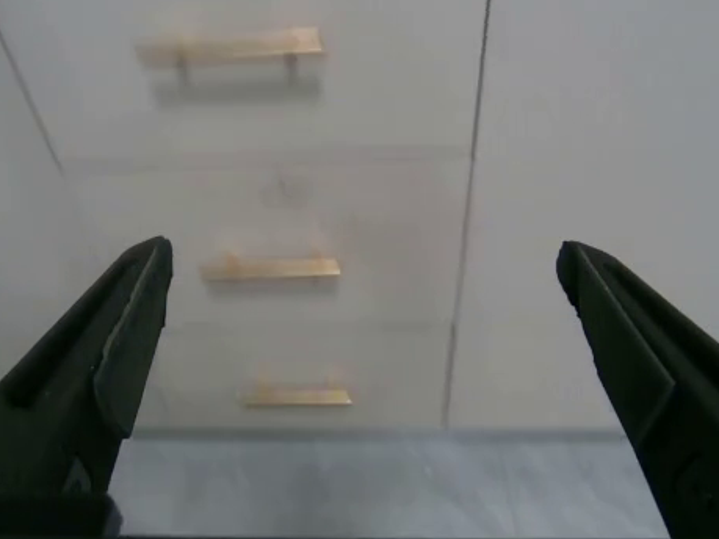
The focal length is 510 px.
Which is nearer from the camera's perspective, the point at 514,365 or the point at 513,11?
the point at 513,11

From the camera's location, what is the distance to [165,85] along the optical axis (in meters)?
0.441

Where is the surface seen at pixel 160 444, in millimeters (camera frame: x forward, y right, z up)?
(796, -316, -277)

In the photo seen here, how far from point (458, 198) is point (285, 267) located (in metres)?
0.202

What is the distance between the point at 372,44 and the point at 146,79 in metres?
0.198

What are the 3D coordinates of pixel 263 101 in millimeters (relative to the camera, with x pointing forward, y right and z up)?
(450, -85, 150)

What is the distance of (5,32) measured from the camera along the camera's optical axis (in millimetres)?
412

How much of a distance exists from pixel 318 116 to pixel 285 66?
5.2 centimetres

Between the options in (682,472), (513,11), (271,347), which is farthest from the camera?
(271,347)

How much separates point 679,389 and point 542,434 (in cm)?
77.3

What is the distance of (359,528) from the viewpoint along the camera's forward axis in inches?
27.34

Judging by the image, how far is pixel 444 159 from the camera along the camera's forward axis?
486mm

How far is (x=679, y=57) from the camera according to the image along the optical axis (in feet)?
1.386

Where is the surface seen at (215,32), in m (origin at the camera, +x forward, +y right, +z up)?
(0.410, -0.118, 0.194)

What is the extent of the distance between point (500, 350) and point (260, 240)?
0.339m

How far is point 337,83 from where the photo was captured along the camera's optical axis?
43.8cm

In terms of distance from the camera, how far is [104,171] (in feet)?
1.641

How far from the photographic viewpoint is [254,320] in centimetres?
63.8

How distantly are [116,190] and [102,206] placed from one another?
0.098 ft

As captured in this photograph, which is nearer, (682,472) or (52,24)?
(682,472)

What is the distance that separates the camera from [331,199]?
517mm

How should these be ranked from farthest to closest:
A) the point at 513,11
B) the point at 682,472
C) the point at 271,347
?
the point at 271,347 → the point at 513,11 → the point at 682,472
